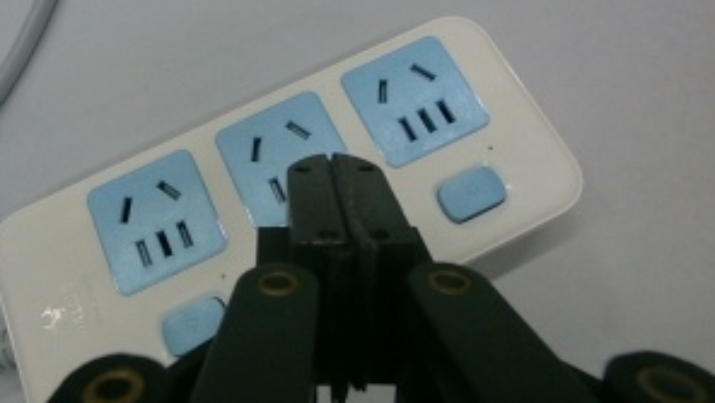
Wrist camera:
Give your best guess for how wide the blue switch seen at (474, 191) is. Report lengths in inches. 0.5 in
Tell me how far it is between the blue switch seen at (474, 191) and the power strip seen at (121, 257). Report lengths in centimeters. 10.1 cm
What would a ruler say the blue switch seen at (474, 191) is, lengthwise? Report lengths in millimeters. 18 mm
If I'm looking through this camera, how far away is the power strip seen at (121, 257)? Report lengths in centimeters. 15.0 cm
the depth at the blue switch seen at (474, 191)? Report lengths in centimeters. 14.6 cm
